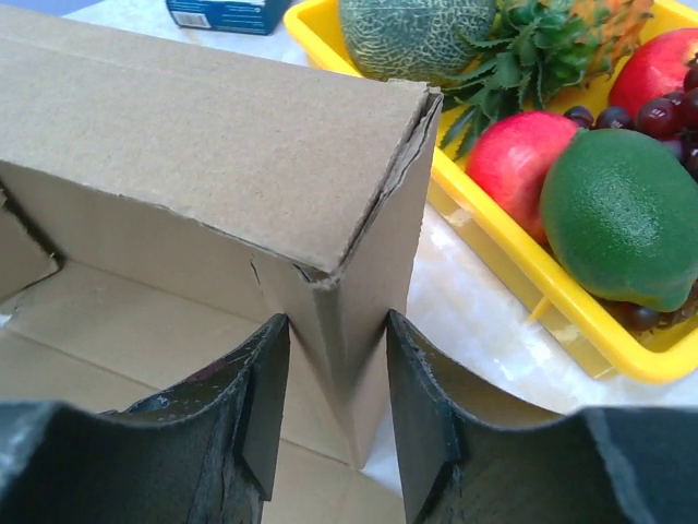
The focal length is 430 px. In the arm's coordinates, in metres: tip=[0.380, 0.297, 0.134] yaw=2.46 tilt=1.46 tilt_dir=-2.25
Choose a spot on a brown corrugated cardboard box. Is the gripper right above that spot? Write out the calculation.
Brown corrugated cardboard box: at (212, 190)
Spot straight below the gripper: (338, 323)
Error right in the picture ≈ -0.027 m
Error up in the picture ≈ 0.008 m
Picture right, in the arm's axes = (cos(yaw), sin(yaw)) = (cos(2.46), sin(2.46)) = (-0.777, 0.630)
Picture up, in the arm's axes = (-sin(yaw), cos(yaw)) = (-0.630, -0.777)
Move = error right · picture right + error up · picture up = -0.027 · (-0.777, 0.630) + 0.008 · (-0.630, -0.777) = (0.016, -0.023) m
Target = tip + move = (0.380, 0.297) + (0.016, -0.023) = (0.396, 0.274) m
Length of the move = √(0.016² + (-0.023)²) = 0.028 m
Lined up (within 0.02 m)? 0.028 ≥ 0.02, so no
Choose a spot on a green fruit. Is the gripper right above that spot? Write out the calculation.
Green fruit: at (618, 199)
Spot straight below the gripper: (338, 323)
Error right in the picture ≈ 0.117 m
Error up in the picture ≈ 0.055 m
Picture right, in the arm's axes = (cos(yaw), sin(yaw)) = (cos(2.46), sin(2.46)) = (-0.777, 0.630)
Picture up, in the arm's axes = (-sin(yaw), cos(yaw)) = (-0.630, -0.777)
Move = error right · picture right + error up · picture up = 0.117 · (-0.777, 0.630) + 0.055 · (-0.630, -0.777) = (-0.126, 0.031) m
Target = tip + move = (0.380, 0.297) + (-0.126, 0.031) = (0.254, 0.328) m
Length of the move = √((-0.126)² + 0.031²) = 0.130 m
Lined up (within 0.02 m)? 0.130 ≥ 0.02, so no
